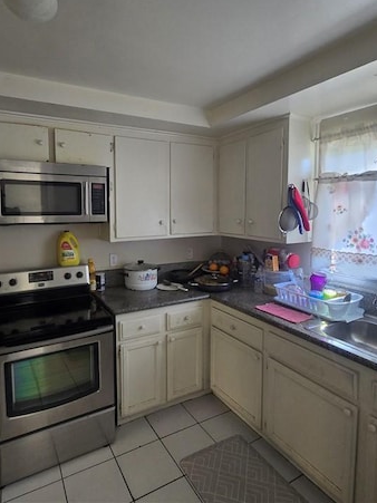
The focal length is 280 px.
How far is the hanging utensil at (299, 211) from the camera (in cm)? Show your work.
Edge pixels: (290, 184), (307, 232)
Real span: about 36.8 cm
Apparent span = sqrt((307 - 290)^2 + (232 - 184)^2) = 51 px
Distance = focal length * real span / apparent span = 280 * 36.8 / 51 = 202.0 cm
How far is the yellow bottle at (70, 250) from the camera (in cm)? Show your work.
Edge pixels: (66, 230), (69, 266)
Real span: about 28.7 cm
Apparent span = sqrt((69 - 66)^2 + (266 - 230)^2) = 36 px
Distance = focal length * real span / apparent span = 280 * 28.7 / 36 = 223.2 cm
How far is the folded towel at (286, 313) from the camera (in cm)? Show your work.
Edge pixels: (259, 304), (307, 320)
Real span: about 32.6 cm
Apparent span = sqrt((307 - 259)^2 + (320 - 304)^2) = 51 px
Distance = focal length * real span / apparent span = 280 * 32.6 / 51 = 179.0 cm
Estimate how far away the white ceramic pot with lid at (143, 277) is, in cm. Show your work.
Edge pixels: (123, 275), (158, 275)
Real span: about 29.5 cm
Apparent span = 158 - 123 = 35 px
Distance = focal length * real span / apparent span = 280 * 29.5 / 35 = 236.0 cm
